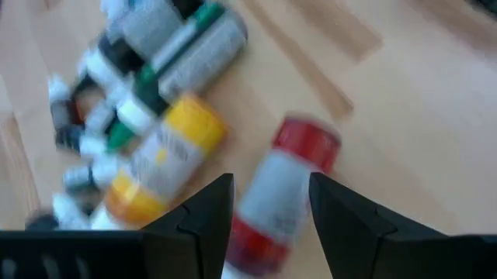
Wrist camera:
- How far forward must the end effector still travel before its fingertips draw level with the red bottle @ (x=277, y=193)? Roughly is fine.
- 1 centimeter
